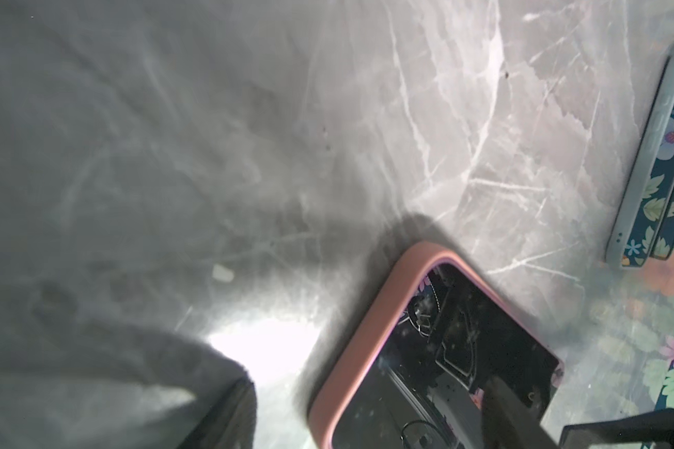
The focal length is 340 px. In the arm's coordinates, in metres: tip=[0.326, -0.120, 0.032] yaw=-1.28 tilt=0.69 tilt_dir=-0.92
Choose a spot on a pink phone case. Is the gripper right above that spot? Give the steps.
Pink phone case: at (379, 333)
Where the gripper would land: (331, 363)
Error right in the image ≈ 0.013 m
Error up in the image ≈ 0.009 m
Image right, in the arm's axes = (cos(yaw), sin(yaw)) = (cos(-1.28), sin(-1.28)) = (0.287, -0.958)
Image up, in the arm's axes = (-sin(yaw), cos(yaw)) = (0.958, 0.287)
Move = error right * image right + error up * image up = 0.013 * (0.287, -0.958) + 0.009 * (0.958, 0.287) = (0.012, -0.010) m
Target = tip + move = (0.326, -0.120) + (0.012, -0.010) = (0.338, -0.130) m
Length of the move = sqrt(0.012^2 + (-0.010)^2) = 0.016 m
Lined up (within 0.02 m)? 0.016 < 0.02, so yes
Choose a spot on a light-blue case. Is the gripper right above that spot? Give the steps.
Light-blue case: at (657, 157)
Where the gripper would land: (331, 363)
Error right in the image ≈ 0.263 m
Error up in the image ≈ 0.043 m
Image right, in the arm's axes = (cos(yaw), sin(yaw)) = (cos(-1.28), sin(-1.28)) = (0.287, -0.958)
Image up, in the arm's axes = (-sin(yaw), cos(yaw)) = (0.958, 0.287)
Move = error right * image right + error up * image up = 0.263 * (0.287, -0.958) + 0.043 * (0.958, 0.287) = (0.117, -0.240) m
Target = tip + move = (0.326, -0.120) + (0.117, -0.240) = (0.443, -0.360) m
Length of the move = sqrt(0.117^2 + (-0.240)^2) = 0.267 m
Lined up (within 0.02 m)? 0.267 >= 0.02, so no
